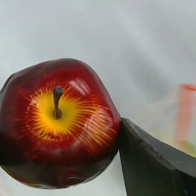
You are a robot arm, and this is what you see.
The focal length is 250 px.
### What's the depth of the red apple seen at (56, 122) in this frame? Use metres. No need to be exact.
0.11 m.

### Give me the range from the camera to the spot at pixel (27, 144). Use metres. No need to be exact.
0.11 m.

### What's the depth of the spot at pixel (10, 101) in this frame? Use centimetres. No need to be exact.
12 cm.

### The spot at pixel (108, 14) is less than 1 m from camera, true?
Yep.

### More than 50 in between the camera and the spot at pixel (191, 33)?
Nope.

